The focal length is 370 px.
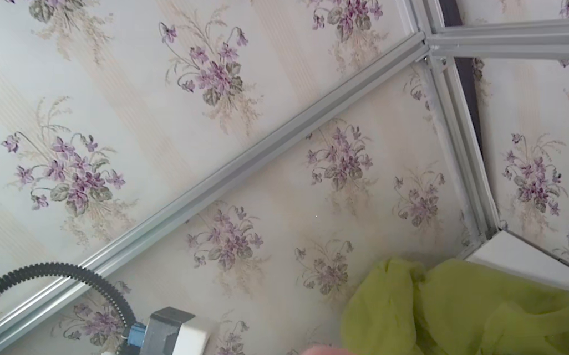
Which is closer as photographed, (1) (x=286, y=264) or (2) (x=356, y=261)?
(1) (x=286, y=264)

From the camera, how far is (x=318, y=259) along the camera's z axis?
0.681m

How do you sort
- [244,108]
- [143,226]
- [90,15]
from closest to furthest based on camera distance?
[90,15] < [143,226] < [244,108]

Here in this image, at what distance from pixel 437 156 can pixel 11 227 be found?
68.4 cm

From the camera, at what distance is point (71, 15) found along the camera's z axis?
1.531ft

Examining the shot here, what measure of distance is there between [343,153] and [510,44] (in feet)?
0.920

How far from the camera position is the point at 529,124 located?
58.8 cm

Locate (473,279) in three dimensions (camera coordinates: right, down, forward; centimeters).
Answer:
(32.0, 16.2, 61.5)

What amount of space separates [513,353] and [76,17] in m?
0.665

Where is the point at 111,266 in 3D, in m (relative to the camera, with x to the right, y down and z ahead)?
(-0.237, 0.115, 0.524)

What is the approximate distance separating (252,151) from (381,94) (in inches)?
9.57

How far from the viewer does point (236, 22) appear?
525mm

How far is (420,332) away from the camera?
1.910 feet

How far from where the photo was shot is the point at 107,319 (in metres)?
0.589

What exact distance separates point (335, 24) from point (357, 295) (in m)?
0.441

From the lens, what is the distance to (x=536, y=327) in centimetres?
43.7

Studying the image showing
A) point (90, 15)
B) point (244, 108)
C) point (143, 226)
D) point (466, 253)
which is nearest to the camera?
point (90, 15)

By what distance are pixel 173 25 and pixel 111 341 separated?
46.1 cm

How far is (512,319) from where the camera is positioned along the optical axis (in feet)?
1.529

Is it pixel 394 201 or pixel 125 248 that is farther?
pixel 394 201

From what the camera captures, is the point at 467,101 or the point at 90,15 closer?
the point at 90,15

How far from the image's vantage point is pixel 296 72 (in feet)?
1.867

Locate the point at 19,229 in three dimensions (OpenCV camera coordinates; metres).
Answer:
(-0.353, 0.065, 0.516)
